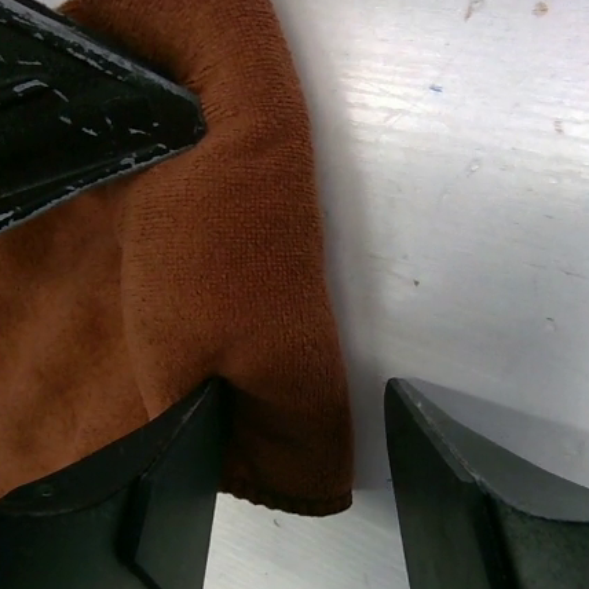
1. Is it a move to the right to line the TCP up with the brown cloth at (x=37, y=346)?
No
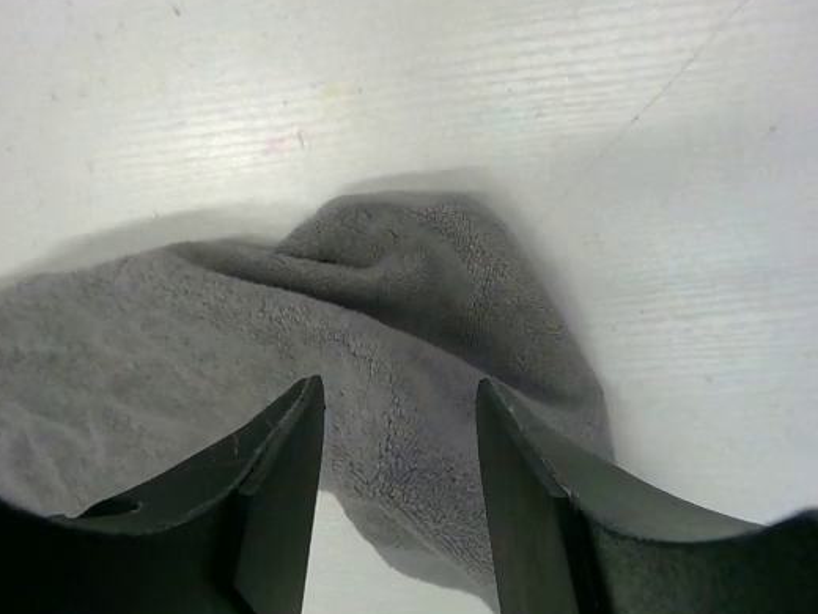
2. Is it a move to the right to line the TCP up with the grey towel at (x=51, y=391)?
No
